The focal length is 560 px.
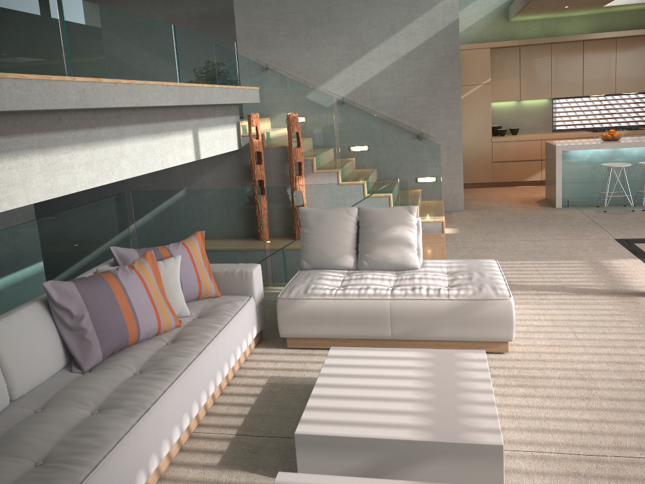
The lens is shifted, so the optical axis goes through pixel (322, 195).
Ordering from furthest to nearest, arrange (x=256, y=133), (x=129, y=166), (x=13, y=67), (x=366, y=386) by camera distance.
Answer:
(x=256, y=133), (x=129, y=166), (x=13, y=67), (x=366, y=386)

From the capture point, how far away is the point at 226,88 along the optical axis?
6030 millimetres

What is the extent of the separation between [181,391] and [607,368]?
8.24 feet

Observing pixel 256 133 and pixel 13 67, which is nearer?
pixel 13 67

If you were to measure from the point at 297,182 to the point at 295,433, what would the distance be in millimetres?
4699

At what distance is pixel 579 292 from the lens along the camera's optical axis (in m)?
4.66

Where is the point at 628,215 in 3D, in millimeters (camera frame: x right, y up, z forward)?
(3992, -268, 7251)

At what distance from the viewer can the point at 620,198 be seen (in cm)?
787

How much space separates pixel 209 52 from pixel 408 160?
2732 millimetres

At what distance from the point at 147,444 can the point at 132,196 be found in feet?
11.2

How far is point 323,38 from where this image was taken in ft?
27.1

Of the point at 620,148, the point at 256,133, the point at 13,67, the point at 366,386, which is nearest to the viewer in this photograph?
the point at 366,386

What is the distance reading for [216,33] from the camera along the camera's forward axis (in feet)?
37.0

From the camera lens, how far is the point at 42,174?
360 cm

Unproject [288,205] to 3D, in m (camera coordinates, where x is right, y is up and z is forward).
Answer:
(-0.31, -0.10, 5.18)

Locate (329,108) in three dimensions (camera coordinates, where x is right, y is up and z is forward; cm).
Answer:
(8, 111, 709)

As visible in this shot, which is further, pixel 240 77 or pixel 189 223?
pixel 240 77

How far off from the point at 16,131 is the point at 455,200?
6240 mm

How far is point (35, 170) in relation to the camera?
3.54 m

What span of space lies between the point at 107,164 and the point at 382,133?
3.66 m

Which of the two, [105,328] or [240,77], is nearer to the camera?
[105,328]

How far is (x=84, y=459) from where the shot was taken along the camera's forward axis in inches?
84.3

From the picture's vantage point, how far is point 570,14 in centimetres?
974
